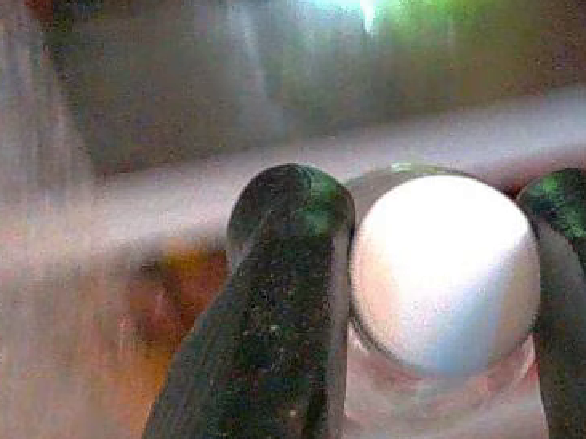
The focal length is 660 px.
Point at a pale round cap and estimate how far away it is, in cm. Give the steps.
Position in the image: (444, 257)
Edge pixels: (445, 175), (445, 375)
Size in the image = 375 - 175 = 200 px
True size ≈ 2.7 cm
Distance from the camera = focal length × true size / size in the image = 660 × 2.7 / 200 = 8.9 cm
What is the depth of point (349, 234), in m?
0.09
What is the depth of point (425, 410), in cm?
9.4
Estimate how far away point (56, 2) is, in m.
0.43
